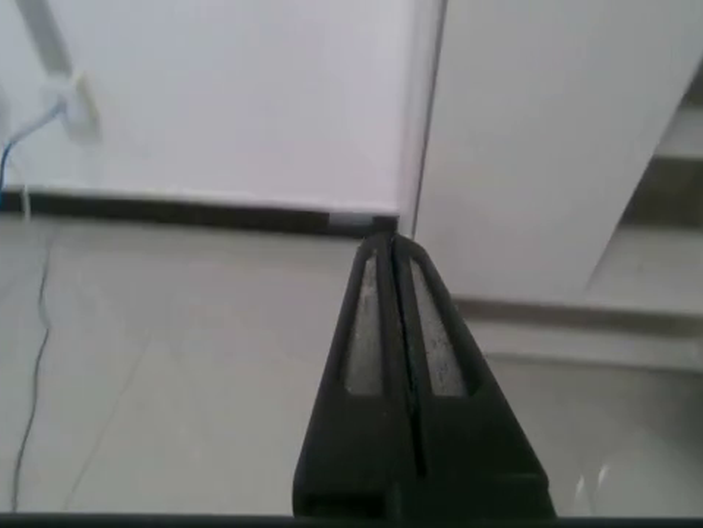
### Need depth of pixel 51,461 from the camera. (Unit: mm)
approx. 604 mm

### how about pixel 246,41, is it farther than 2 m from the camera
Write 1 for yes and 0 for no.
0

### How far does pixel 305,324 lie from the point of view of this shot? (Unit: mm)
approx. 742 mm

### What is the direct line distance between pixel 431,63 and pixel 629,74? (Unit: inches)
approx. 6.8 in

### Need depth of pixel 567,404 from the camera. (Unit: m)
approx. 0.669 m

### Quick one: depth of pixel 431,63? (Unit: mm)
approx. 424 mm

